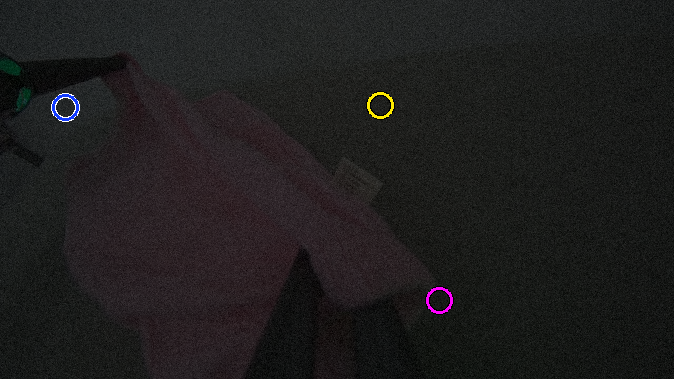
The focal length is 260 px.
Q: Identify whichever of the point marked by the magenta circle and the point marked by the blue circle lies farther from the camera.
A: the point marked by the blue circle
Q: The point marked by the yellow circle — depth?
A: 213 mm
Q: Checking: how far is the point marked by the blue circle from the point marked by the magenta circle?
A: 1143 mm
